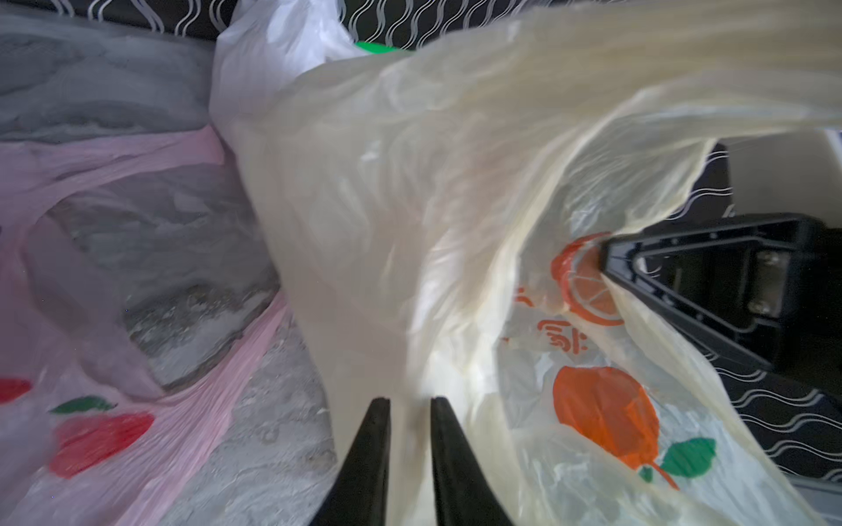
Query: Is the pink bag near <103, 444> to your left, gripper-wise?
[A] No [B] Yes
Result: B
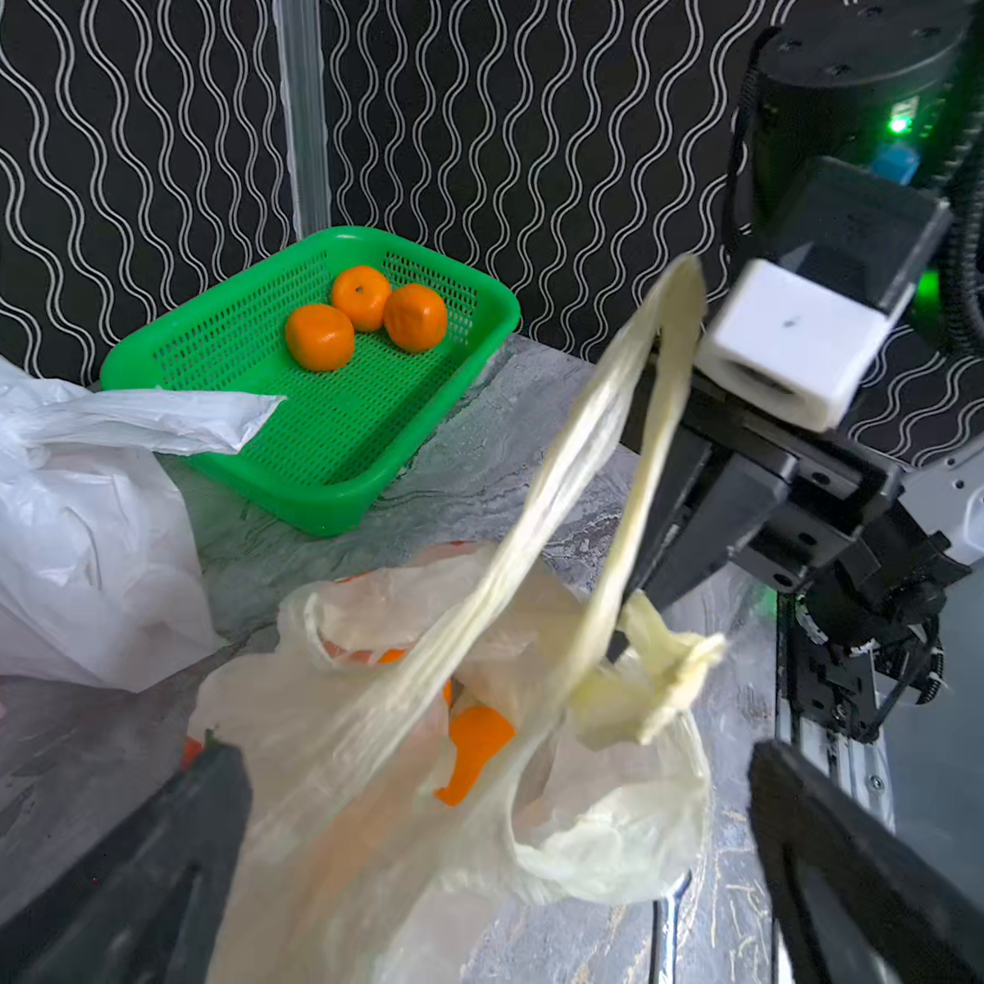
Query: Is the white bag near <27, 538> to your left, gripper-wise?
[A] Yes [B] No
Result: A
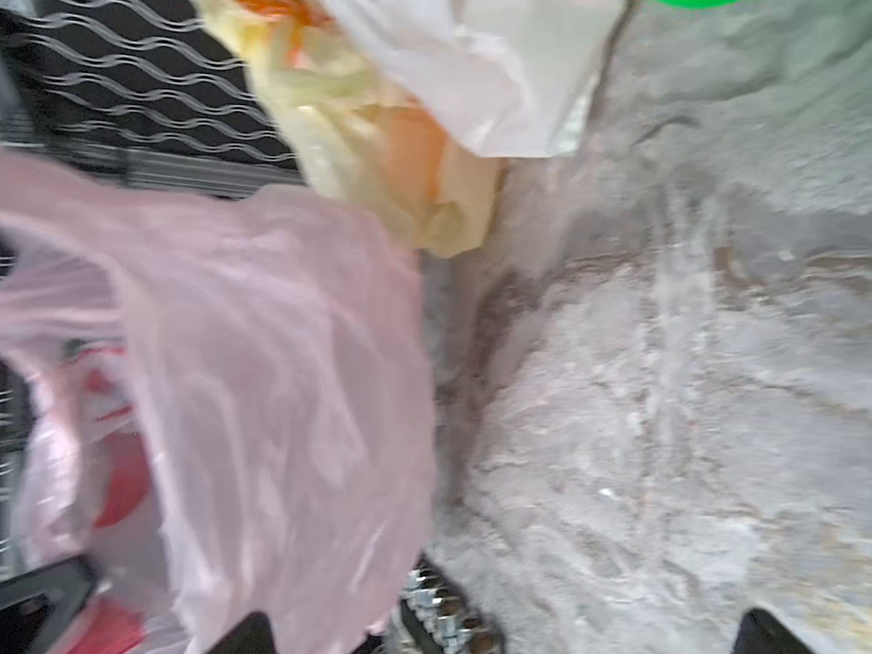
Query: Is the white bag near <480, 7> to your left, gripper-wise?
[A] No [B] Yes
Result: B
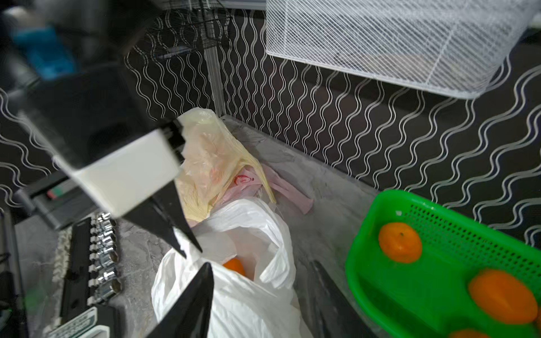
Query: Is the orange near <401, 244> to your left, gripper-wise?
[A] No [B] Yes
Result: A
